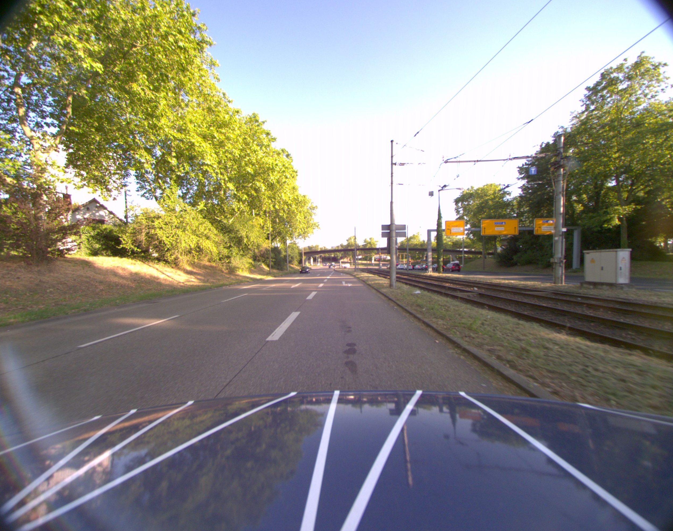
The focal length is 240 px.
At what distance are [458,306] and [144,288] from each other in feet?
56.2

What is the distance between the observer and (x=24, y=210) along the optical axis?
35.3ft

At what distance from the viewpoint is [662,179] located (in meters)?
23.0

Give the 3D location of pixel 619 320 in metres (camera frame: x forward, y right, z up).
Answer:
(6.74, 7.89, -1.56)

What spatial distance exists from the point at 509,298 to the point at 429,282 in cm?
848

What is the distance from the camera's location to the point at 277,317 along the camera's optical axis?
786 cm

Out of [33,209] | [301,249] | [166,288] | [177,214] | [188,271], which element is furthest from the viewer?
[301,249]

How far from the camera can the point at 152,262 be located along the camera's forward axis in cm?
2022

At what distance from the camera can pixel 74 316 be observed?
8.50m

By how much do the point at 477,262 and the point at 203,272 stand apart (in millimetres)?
59094

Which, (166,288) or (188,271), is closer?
(166,288)

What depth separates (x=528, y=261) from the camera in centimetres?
4111

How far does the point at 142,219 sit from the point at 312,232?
56.3 metres

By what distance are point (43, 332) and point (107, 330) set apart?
1794 mm

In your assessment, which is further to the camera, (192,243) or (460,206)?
(460,206)

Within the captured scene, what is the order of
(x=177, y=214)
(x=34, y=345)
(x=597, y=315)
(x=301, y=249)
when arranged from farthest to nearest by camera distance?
1. (x=301, y=249)
2. (x=177, y=214)
3. (x=597, y=315)
4. (x=34, y=345)

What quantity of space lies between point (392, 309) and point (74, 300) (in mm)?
13472

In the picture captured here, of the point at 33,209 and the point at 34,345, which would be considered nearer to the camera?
the point at 34,345

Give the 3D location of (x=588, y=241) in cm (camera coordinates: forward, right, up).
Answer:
(3214, 3335, 311)

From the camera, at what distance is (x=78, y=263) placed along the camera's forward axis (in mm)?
14649

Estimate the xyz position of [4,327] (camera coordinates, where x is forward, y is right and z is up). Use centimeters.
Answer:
(693, -949, -177)

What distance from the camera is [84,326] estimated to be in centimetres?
734

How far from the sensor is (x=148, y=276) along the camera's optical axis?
17228 millimetres
